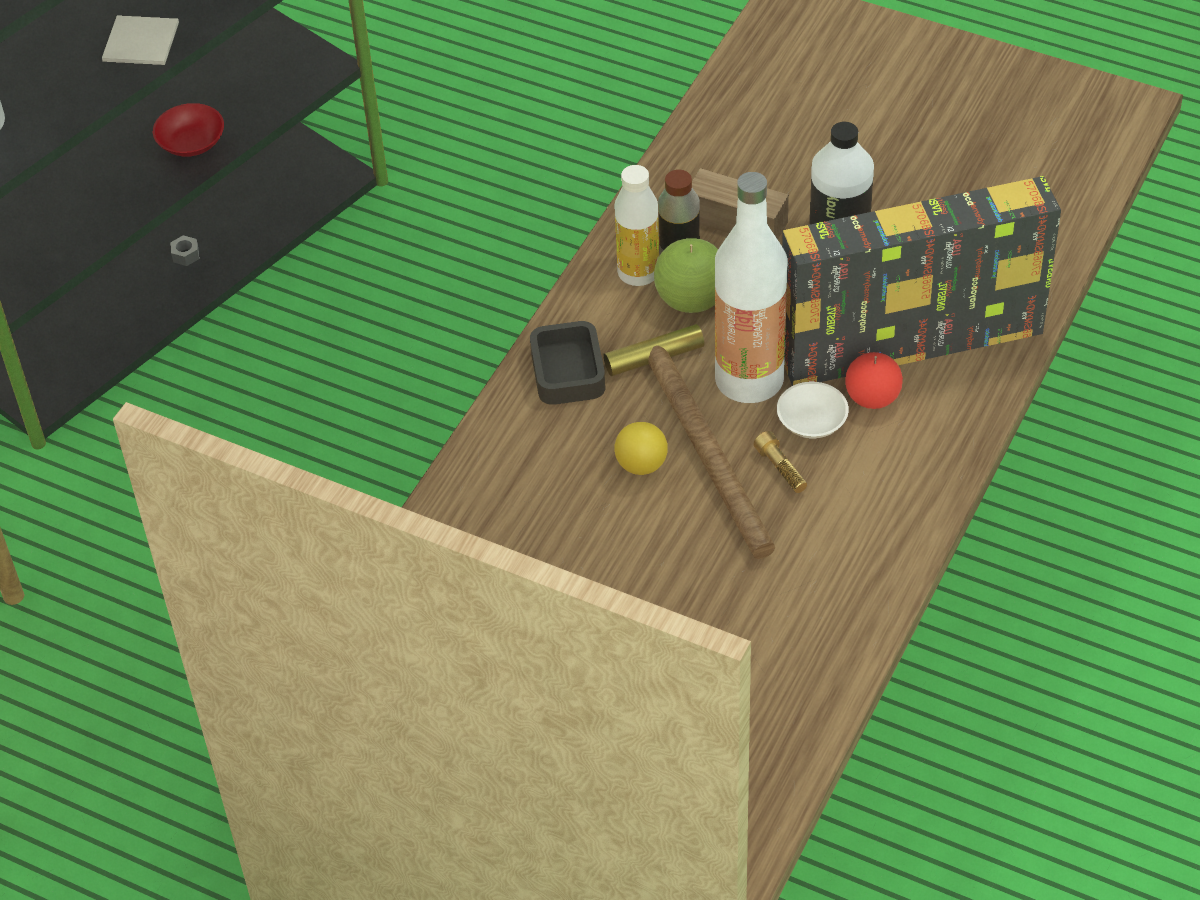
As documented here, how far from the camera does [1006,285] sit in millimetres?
2753

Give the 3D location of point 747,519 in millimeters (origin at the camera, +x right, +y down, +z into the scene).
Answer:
(154, 72, 2652)

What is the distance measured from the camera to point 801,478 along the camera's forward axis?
2.69 m

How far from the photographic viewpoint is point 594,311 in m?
2.88

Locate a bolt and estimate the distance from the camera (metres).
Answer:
(779, 460), 2.708 metres

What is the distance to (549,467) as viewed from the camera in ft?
8.98

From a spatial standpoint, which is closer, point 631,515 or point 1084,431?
point 631,515

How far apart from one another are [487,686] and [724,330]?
699 millimetres

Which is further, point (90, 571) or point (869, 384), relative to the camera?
point (90, 571)

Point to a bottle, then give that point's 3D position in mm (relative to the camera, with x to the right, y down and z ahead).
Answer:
(841, 177), at (267, -302, 2817)

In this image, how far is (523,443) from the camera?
9.057 feet

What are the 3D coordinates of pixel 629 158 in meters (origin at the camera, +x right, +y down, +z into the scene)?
(0.045, -0.447, 3.904)

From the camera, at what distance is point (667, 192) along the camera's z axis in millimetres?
2851

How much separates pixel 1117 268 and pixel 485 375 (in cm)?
93.8

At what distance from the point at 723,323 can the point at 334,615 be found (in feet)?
2.30

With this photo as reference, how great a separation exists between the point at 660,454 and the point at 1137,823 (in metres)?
0.87

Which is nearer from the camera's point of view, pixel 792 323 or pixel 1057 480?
pixel 792 323

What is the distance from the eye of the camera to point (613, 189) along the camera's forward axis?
386.3 centimetres

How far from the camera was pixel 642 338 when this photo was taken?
112.24 inches
